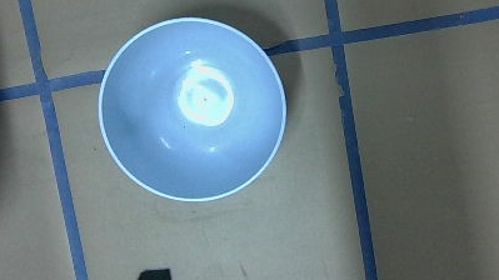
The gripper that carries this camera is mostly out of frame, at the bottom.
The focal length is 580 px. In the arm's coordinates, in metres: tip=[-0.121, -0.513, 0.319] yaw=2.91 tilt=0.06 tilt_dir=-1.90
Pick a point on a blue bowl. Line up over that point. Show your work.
Blue bowl: at (193, 110)
Spot straight below the gripper: (317, 117)
Error right in the image ≈ -0.103 m
Error up in the image ≈ 0.009 m
Image right, in the arm's axes = (cos(yaw), sin(yaw)) = (cos(2.91), sin(2.91)) = (-0.973, 0.230)
Image up, in the arm's axes = (-sin(yaw), cos(yaw)) = (-0.230, -0.973)
Move = error right * image right + error up * image up = -0.103 * (-0.973, 0.230) + 0.009 * (-0.230, -0.973) = (0.098, -0.032) m
New position = tip + move = (-0.121, -0.513) + (0.098, -0.032) = (-0.023, -0.545) m
Distance to move = sqrt(0.098^2 + (-0.032)^2) = 0.103 m
Lined up before moving (within 0.02 m)? 0.103 >= 0.02, so no
